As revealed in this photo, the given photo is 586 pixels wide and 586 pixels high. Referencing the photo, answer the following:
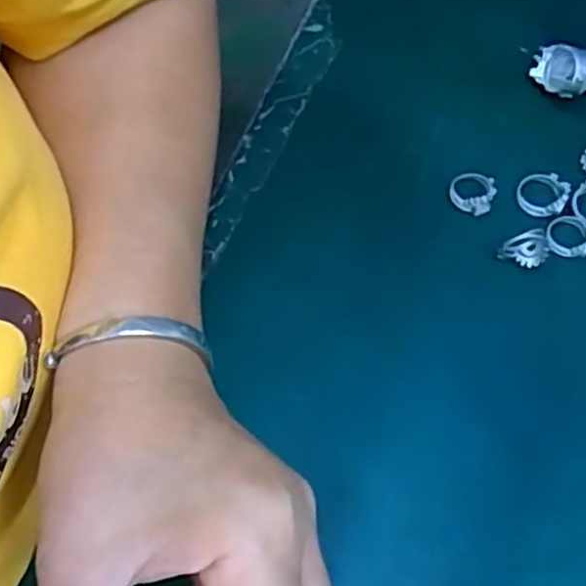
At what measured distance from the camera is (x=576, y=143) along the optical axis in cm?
34.3

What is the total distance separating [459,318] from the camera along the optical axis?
12.34 inches

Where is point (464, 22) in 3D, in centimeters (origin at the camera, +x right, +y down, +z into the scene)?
(9.2, -14.3, 38.0)

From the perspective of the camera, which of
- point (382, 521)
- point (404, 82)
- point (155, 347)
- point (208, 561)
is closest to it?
point (208, 561)

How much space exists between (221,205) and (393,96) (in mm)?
110

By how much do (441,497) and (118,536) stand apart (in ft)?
0.487

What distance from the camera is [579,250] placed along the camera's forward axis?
322mm

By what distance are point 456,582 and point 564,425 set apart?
0.081m

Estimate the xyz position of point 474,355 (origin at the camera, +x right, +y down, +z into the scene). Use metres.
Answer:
(0.080, 0.028, 0.305)

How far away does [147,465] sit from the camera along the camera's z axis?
0.185 m

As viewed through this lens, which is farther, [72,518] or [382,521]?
[382,521]

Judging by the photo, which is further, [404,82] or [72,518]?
[404,82]

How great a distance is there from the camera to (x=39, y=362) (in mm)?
216

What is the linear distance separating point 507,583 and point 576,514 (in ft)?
0.135

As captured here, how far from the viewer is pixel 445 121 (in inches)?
14.20

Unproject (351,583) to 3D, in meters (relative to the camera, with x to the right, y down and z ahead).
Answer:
(0.023, 0.115, 0.269)

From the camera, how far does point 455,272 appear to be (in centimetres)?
32.5

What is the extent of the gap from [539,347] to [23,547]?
0.743 feet

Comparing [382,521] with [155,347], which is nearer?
[155,347]

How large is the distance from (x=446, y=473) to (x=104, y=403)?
154mm

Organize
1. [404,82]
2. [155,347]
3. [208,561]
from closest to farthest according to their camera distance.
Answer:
1. [208,561]
2. [155,347]
3. [404,82]

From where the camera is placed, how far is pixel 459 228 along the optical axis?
335 millimetres

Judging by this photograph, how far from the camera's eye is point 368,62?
1.239 feet
